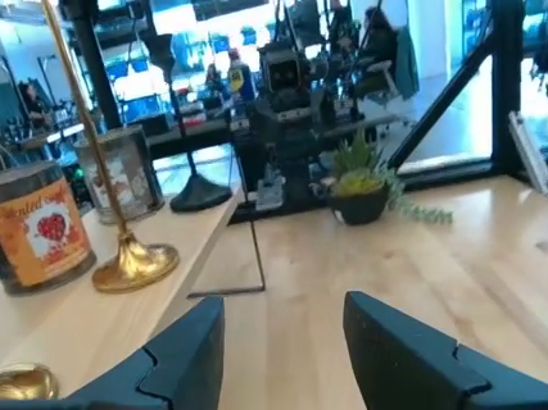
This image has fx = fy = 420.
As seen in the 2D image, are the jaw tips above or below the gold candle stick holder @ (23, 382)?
above
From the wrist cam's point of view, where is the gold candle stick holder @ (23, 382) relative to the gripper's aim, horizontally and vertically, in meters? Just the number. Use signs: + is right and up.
(-0.119, -0.083)
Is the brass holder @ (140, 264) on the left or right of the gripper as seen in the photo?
left
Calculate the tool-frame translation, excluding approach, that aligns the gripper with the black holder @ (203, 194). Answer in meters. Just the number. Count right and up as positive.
(-0.052, -0.053)
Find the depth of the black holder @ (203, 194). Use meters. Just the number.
0.436
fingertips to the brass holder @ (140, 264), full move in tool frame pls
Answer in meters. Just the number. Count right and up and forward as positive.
(-0.084, -0.066, 0.177)
